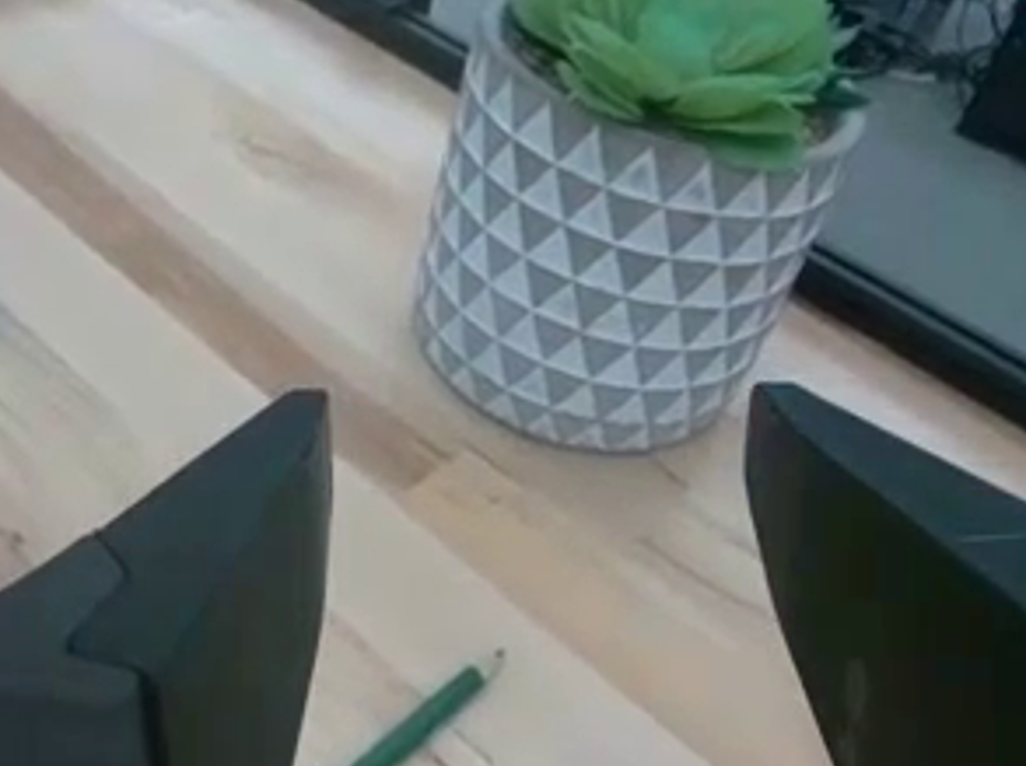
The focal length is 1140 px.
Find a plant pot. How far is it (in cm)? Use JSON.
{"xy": [614, 253], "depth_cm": 35.0}
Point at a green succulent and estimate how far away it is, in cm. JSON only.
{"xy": [684, 47], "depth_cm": 33.3}
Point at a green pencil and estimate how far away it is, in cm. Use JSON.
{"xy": [404, 743], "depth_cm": 30.0}
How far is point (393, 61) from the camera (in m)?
0.617
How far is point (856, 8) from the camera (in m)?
3.085
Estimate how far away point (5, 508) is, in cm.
33.7
